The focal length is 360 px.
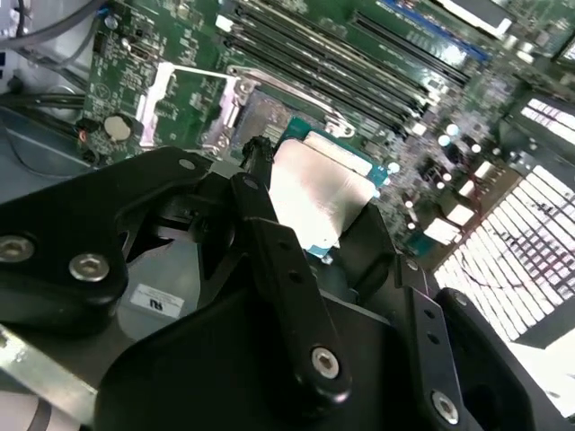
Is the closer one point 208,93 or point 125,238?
point 125,238

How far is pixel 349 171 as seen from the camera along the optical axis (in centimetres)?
14.2

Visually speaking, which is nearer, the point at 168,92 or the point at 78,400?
the point at 78,400

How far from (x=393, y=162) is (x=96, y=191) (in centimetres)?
24.0

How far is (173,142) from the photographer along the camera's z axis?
286 mm

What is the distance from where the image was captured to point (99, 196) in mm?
81

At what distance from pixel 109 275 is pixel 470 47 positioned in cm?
25.8

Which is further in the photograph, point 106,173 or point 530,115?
point 530,115

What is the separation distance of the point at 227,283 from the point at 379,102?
0.684 ft

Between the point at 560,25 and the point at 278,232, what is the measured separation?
0.26 metres

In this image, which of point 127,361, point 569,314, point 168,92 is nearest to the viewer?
point 127,361

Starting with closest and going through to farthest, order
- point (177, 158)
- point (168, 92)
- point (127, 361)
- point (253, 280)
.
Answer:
1. point (127, 361)
2. point (253, 280)
3. point (177, 158)
4. point (168, 92)

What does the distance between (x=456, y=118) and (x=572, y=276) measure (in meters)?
0.13

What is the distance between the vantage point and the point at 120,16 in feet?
0.79

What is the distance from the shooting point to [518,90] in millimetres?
248

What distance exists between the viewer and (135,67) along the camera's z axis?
0.842 feet

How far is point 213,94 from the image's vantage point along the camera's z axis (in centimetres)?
26.4

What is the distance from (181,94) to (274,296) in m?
0.23

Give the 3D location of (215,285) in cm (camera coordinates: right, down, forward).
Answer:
(-2.0, 2.0, 9.8)

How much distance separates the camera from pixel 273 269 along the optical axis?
79 mm

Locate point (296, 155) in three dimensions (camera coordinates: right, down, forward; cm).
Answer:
(0.4, -2.2, 13.9)

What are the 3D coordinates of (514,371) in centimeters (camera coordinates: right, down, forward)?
(5.8, 4.0, 8.9)

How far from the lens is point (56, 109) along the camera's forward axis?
0.959 feet
